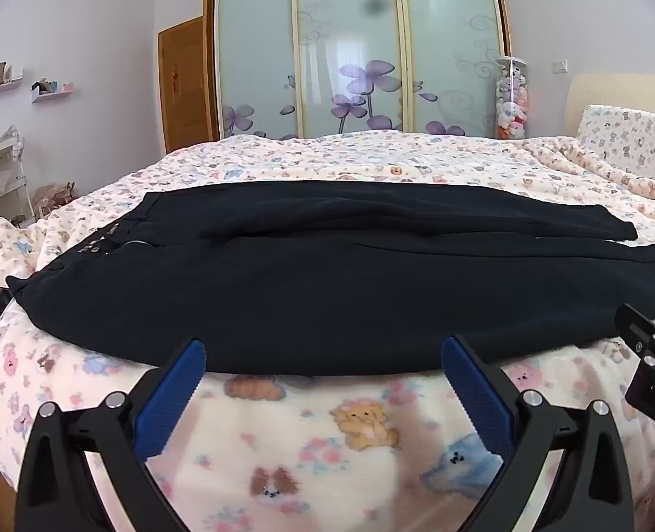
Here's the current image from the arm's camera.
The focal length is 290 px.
In terms of depth, which comes first from the camera: the surface at <167, 326> or the surface at <233, 134>?
=> The surface at <167, 326>
How long would a straight line from the surface at <176, 53> to the surface at <558, 315> be? Report lengths in millimeters.
=> About 3722 millimeters
Which would the camera see as farther away: the surface at <466, 67> or the surface at <558, 315>?
=> The surface at <466, 67>
The surface at <176, 53> vs the surface at <127, 209>: is the first one nearer the camera? (yes/no)
=> No
Guess how far the surface at <165, 161> is from the lens. Report lengths in millimeters.
=> About 784 millimeters
